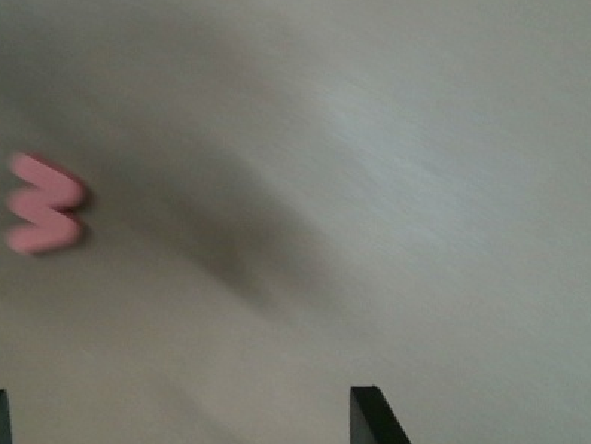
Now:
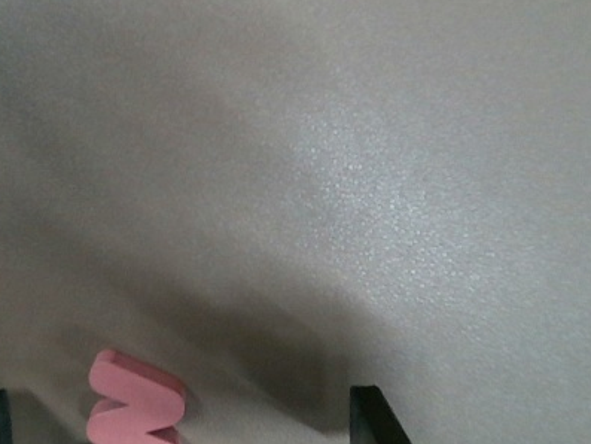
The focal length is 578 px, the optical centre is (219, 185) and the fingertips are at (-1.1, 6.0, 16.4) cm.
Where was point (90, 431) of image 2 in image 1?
[11, 203]
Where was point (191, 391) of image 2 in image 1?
[92, 189]
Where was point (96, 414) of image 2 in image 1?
[13, 191]
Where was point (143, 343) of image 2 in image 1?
[60, 154]
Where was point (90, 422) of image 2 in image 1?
[8, 195]
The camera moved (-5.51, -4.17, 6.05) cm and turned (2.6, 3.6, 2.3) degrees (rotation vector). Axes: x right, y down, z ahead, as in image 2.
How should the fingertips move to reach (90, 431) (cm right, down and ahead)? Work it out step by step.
Match in image 1: (11, 203)
Lens distortion: small
Corrected for the turn = (11, 203) rotated by (-2.6, -3.6, -2.3) degrees = (-30, 239)
Disparity in y = 239 − 431 = -192 px
Pixels from centre = 239 − 185 = 54 px
Depth = (focal length × move down − pixels from centre × move ahead) ÷ disparity = (578 × (-4.17) − 54 × 6.05) ÷ (-192) = (-2410.26 − 326.7) ÷ (-192) = -2736.96 ÷ (-192) = 14.3 cm
Right of the camera = (x − centre x) × depth ÷ focal length = (90 − 219) × 14.3 ÷ 578 = -3.2 cm
Down from the camera = (y − centre y) × depth ÷ focal length = (431 − 185) × 14.3 ÷ 578 = 6.1 cm
From the fingertips = (right, down, depth) − fingertips = (-3.2, 6.1, 14.3) − (-1.1, 6.0, 16.4) = (-2.1, 0.1, -2.1) cm
Between the fingers? maybe
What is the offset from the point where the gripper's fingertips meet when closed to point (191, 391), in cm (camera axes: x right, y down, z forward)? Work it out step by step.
Match in image 1: (92, 189)
Lens distortion: small
Corrected for the turn = (92, 189) rotated by (-2.6, -3.6, -2.3) degrees = (54, 221)
Disparity in y = 221 − 391 = -170 px
Pixels from centre = 221 − 185 = 36 px
Depth = (focal length × move down − pixels from centre × move ahead) ÷ disparity = (578 × (-4.17) − 36 × 6.05) ÷ (-170) = (-2410.26 − 217.8) ÷ (-170) = -2628.06 ÷ (-170) = 15.5 cm
Right of the camera = (x − centre x) × depth ÷ focal length = (191 − 219) × 15.5 ÷ 578 = -0.8 cm
Down from the camera = (y − centre y) × depth ÷ focal length = (391 − 185) × 15.5 ÷ 578 = 5.5 cm
From the fingertips = (right, down, depth) − fingertips = (-0.8, 5.5, 15.5) − (-1.1, 6.0, 16.4) = (0.3, -0.5, -0.9) cm
Between the fingers? yes
